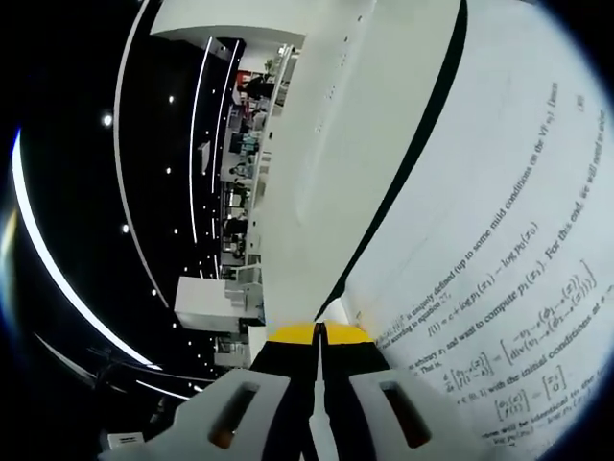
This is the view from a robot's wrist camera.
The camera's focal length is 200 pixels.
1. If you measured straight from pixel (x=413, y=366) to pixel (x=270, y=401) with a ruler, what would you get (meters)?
roughly 0.05 meters
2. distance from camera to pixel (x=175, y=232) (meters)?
The depth is 3.77 meters.
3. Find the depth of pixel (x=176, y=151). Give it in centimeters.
Roughly 335 centimeters from the viewpoint.
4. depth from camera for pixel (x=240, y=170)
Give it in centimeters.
Maybe 521 centimeters.
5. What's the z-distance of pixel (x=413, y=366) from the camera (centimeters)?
Its depth is about 6 centimeters.
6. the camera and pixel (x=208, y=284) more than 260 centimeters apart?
yes
